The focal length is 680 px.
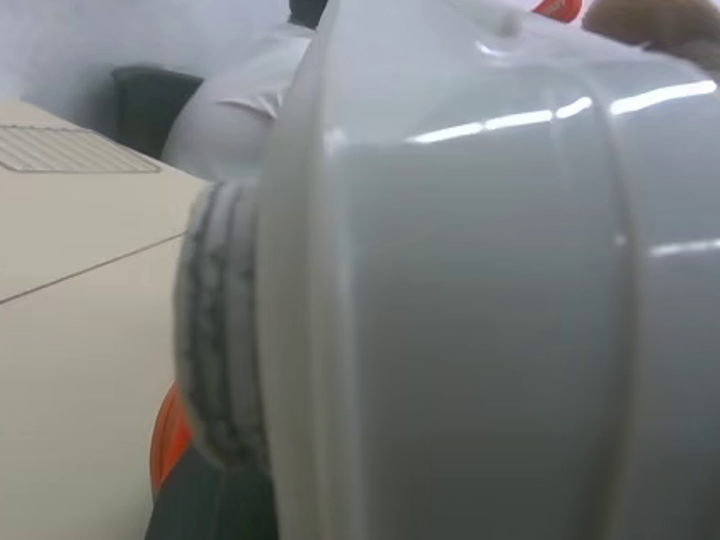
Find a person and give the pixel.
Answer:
[283, 62]

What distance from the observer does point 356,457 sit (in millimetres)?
49

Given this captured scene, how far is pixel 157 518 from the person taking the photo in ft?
0.210

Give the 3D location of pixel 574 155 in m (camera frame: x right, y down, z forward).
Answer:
(0.018, -0.009, 0.056)

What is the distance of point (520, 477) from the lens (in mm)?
50

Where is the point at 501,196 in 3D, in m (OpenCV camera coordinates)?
(0.011, -0.006, 0.054)

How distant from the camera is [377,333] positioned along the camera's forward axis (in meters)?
0.049

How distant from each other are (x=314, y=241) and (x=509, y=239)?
0.015m

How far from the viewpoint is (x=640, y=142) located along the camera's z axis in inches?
2.25

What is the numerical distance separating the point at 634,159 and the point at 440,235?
0.061 ft

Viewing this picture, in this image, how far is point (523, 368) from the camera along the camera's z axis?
0.050 meters

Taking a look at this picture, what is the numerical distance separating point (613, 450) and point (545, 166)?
2.3 centimetres

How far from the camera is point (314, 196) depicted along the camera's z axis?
0.052 metres

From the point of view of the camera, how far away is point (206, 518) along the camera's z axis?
0.060 metres

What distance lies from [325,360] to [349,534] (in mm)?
13
